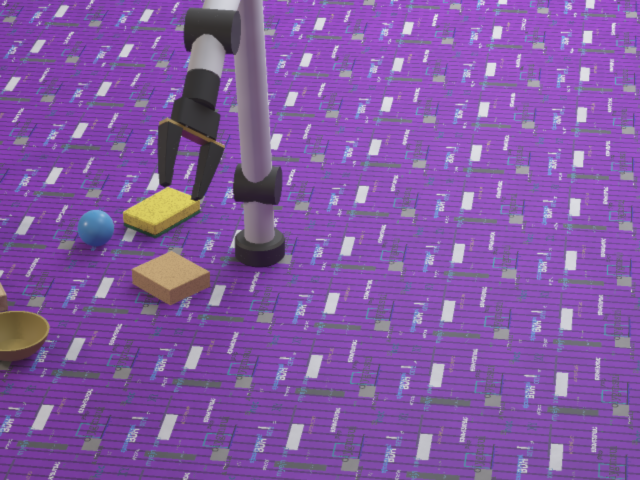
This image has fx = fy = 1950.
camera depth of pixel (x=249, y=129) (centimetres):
288
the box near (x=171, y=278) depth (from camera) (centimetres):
292
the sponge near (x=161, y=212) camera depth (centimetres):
310
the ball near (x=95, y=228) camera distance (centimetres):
302
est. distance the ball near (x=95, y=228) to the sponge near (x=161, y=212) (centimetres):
12
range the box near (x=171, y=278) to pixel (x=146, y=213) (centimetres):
21
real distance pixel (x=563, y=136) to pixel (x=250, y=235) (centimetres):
68
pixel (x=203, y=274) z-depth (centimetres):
293
